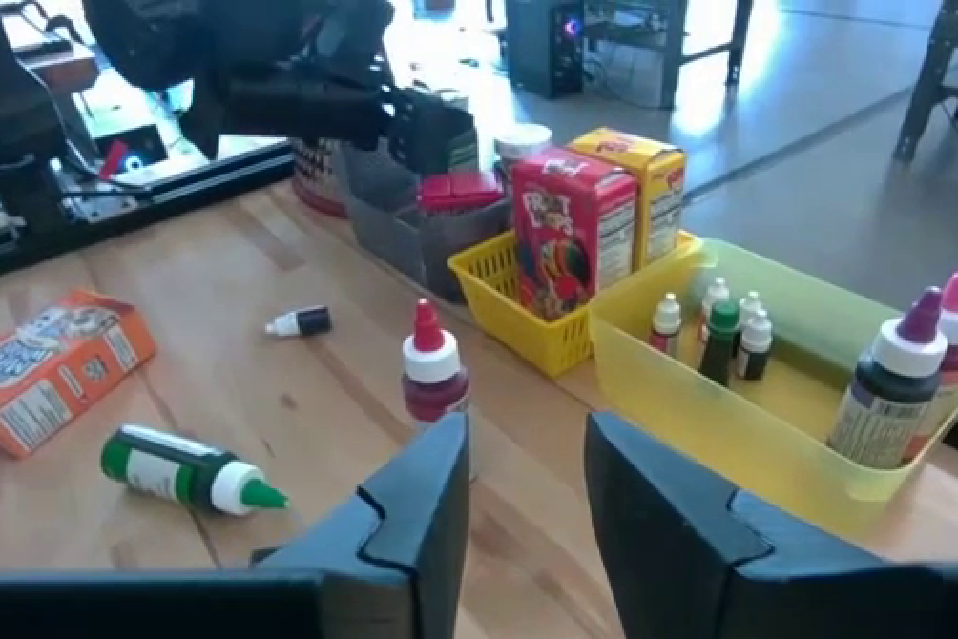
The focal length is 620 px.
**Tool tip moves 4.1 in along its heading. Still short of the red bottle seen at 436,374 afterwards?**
yep

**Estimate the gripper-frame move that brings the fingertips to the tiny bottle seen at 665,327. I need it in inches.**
4.4 in right / 3.2 in down / 11.4 in forward

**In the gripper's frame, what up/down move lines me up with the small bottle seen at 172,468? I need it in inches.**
5.1 in down

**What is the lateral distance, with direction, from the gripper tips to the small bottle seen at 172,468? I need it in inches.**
7.1 in left

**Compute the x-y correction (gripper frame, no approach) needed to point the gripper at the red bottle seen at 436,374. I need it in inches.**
1.3 in left / 2.6 in down

